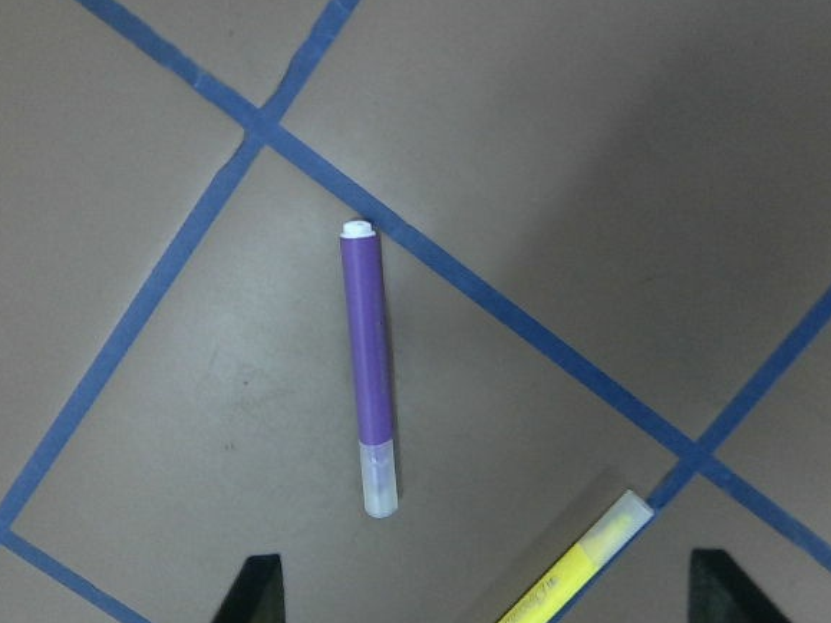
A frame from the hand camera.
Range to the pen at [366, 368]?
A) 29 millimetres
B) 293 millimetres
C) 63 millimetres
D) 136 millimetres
B
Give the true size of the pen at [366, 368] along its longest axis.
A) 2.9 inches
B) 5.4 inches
B
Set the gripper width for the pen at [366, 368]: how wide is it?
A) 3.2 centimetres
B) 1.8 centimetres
B
